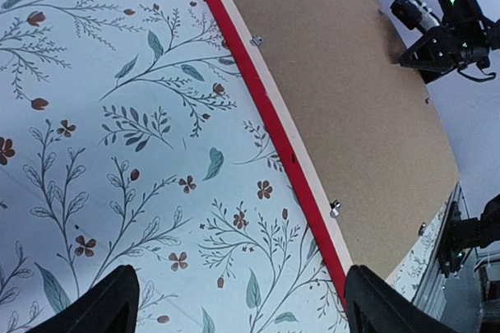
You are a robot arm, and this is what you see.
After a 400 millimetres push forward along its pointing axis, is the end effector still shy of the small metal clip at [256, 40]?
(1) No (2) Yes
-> (1)
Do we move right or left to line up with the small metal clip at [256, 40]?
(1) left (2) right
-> (2)
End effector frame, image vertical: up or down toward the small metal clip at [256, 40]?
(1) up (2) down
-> (1)
